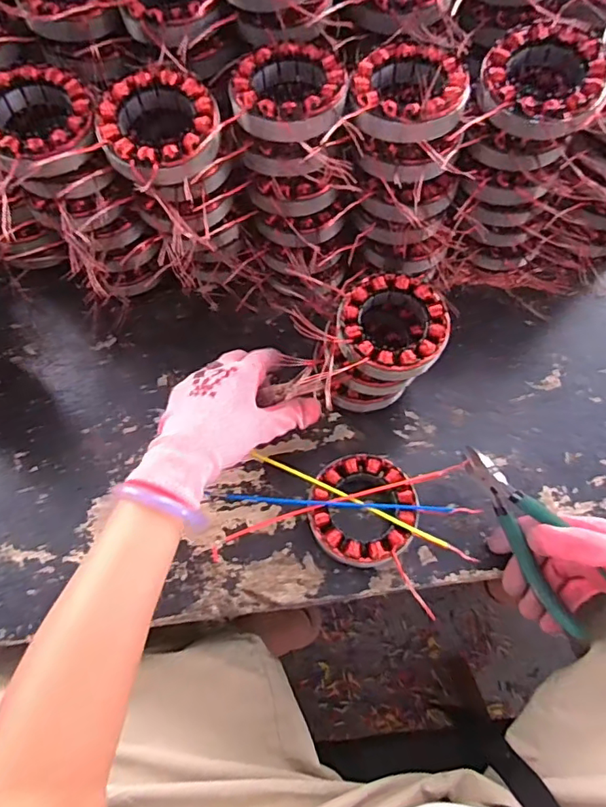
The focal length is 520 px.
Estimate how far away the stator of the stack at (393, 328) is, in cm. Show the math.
Endpoints: (336, 326), (451, 326)
Physical size ≈ 9.5 cm
Size in the image = 451 - 336 = 115 px
Distance = focal length * physical size / size in the image = 520 * 9.5 / 115 = 43.0 cm
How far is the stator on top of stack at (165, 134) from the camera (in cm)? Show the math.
Endpoints: (95, 127), (220, 127)
Physical size ≈ 9.4 cm
Size in the image = 220 - 95 = 125 px
Distance = focal length * physical size / size in the image = 520 * 9.4 / 125 = 39.1 cm
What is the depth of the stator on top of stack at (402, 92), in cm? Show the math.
Endpoints: (350, 92), (469, 92)
Physical size ≈ 9.0 cm
Size in the image = 469 - 350 = 119 px
Distance = focal length * physical size / size in the image = 520 * 9.0 / 119 = 39.3 cm
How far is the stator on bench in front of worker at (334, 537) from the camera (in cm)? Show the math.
Endpoints: (363, 453), (363, 568)
Physical size ≈ 9.6 cm
Size in the image = 568 - 453 = 115 px
Distance = focal length * physical size / size in the image = 520 * 9.6 / 115 = 43.4 cm
